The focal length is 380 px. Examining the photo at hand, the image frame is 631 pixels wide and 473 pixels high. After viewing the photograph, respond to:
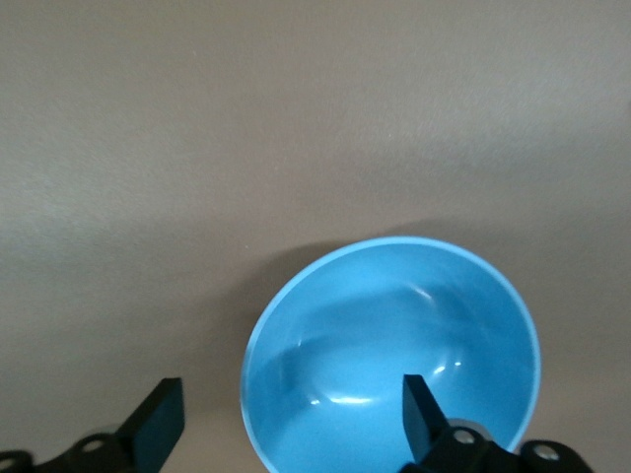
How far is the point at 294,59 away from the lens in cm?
19.9

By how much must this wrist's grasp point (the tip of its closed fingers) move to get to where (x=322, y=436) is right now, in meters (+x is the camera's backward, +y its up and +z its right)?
(-0.035, -0.040, 0.013)

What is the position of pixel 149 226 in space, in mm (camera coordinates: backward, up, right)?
(-206, 8, -92)

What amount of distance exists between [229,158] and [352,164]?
0.067m

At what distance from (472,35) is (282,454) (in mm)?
235

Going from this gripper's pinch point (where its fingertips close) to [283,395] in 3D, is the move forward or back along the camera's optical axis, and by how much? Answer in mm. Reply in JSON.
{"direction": "forward", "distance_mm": 33}

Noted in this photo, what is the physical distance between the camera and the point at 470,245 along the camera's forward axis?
0.726 ft

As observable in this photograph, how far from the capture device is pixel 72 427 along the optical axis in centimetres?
21.9

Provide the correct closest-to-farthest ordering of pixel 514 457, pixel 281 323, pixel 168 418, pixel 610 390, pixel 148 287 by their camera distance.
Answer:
1. pixel 514 457
2. pixel 168 418
3. pixel 281 323
4. pixel 148 287
5. pixel 610 390

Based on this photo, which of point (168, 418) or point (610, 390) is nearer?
point (168, 418)

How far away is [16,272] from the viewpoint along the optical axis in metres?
0.204

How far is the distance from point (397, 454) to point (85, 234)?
0.204 m

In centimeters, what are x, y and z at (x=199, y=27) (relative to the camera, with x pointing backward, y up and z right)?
(-19.4, 10.9, -6.1)

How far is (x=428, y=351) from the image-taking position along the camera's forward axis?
0.214 metres

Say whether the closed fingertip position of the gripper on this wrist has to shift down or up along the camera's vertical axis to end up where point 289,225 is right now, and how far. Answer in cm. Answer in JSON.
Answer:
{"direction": "up", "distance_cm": 7.1}

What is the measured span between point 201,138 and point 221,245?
58 mm

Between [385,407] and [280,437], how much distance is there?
65 mm

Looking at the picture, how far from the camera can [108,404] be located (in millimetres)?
219

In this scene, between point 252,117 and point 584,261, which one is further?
point 584,261

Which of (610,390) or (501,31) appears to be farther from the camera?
(610,390)

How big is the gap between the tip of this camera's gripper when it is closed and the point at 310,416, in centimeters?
4.9

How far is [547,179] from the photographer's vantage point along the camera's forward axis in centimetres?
21.9

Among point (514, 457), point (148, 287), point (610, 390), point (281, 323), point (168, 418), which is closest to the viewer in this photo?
point (514, 457)

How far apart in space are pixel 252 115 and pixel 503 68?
0.139 meters

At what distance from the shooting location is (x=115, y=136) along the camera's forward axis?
0.198m

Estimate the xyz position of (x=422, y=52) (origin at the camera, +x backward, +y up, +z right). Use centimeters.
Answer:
(-20.3, 10.1, 5.6)

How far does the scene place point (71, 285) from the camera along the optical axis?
0.207 m
